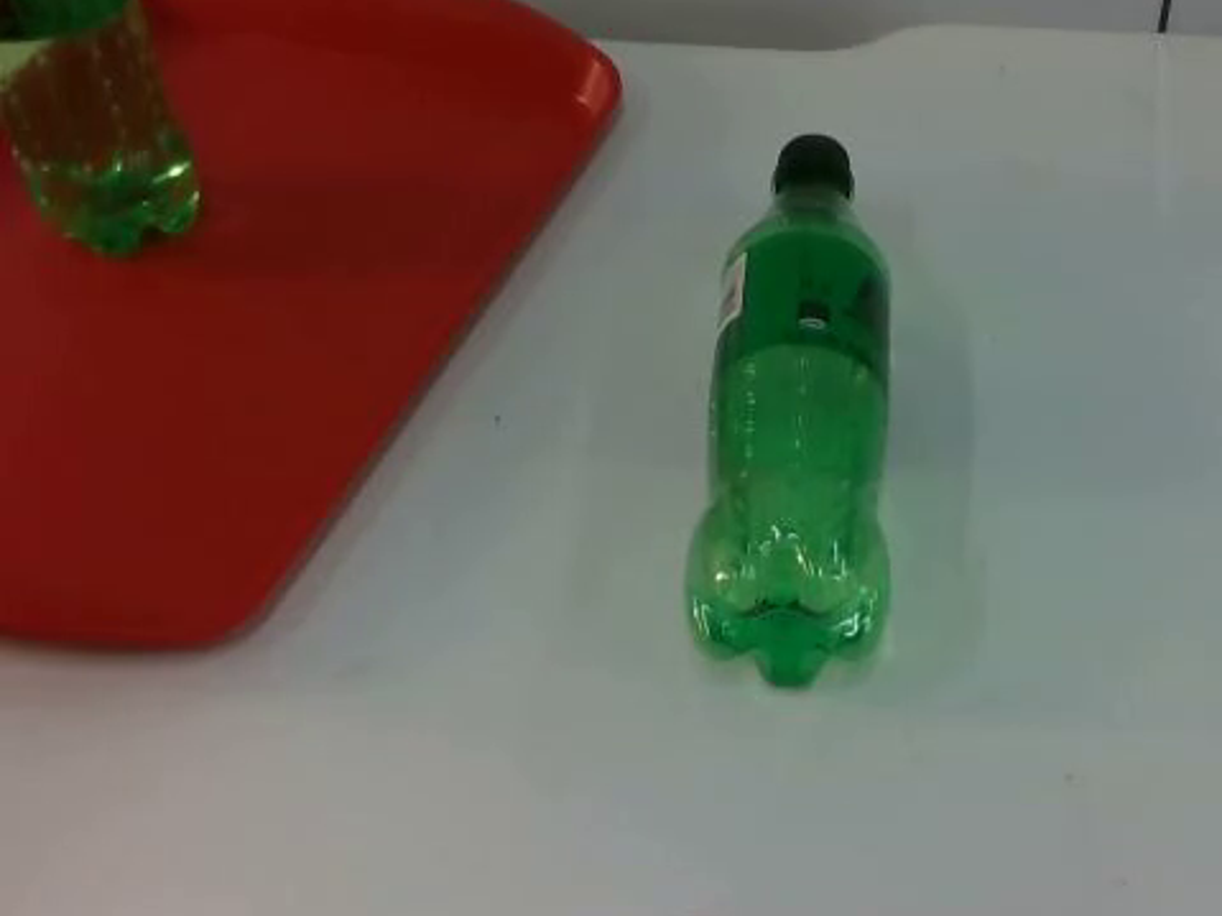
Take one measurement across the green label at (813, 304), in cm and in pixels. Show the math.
Actual size ≈ 5.5 cm
Edge pixels: (722, 300), (885, 308)
Size in pixels = √((885 - 722)² + (308 - 300)²) = 163 px
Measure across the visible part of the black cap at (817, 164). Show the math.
Actual size ≈ 2.7 cm
Edge pixels: (780, 162), (851, 167)
Size in pixels = √((851 - 780)² + (167 - 162)²) = 71 px
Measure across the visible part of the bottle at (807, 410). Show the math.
Actual size ≈ 5.6 cm
Edge pixels: (710, 410), (886, 410)
Size in pixels = 886 - 710 = 176 px
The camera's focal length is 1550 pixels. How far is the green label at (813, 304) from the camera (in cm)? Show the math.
Depth = focal length · actual size / size in pixels = 1550 · 5.5 / 163 = 52.3 cm
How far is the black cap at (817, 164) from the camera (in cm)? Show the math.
Depth = focal length · actual size / size in pixels = 1550 · 2.7 / 71 = 58.9 cm
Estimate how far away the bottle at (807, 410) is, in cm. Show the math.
Depth = focal length · actual size / size in pixels = 1550 · 5.6 / 176 = 49.3 cm
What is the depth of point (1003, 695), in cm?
48.1
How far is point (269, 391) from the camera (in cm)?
56.7
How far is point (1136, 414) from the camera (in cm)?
56.1
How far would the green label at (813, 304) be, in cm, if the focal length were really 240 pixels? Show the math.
Depth = focal length · actual size / size in pixels = 240 · 5.5 / 163 = 8.1 cm
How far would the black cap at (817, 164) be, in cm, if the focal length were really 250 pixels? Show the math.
Depth = focal length · actual size / size in pixels = 250 · 2.7 / 71 = 9.5 cm
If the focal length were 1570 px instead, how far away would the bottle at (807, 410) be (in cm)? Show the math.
Depth = focal length · actual size / size in pixels = 1570 · 5.6 / 176 = 50.0 cm
